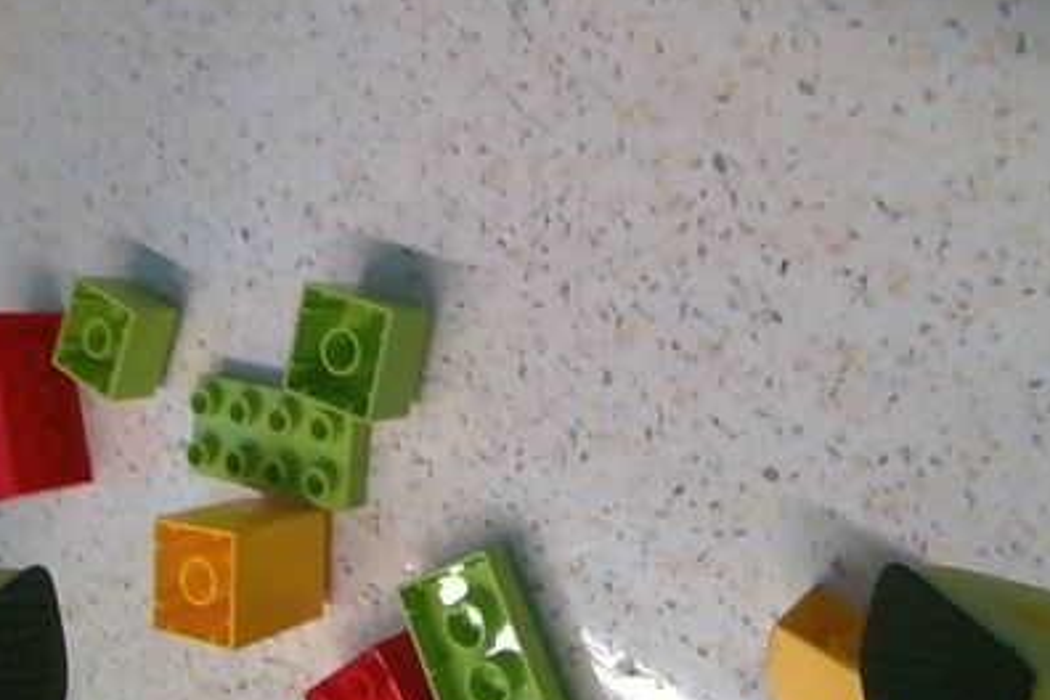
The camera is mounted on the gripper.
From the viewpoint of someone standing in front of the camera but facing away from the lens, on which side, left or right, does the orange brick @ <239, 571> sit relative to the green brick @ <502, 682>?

Left.

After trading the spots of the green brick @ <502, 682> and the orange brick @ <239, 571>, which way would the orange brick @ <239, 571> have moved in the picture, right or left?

Right.

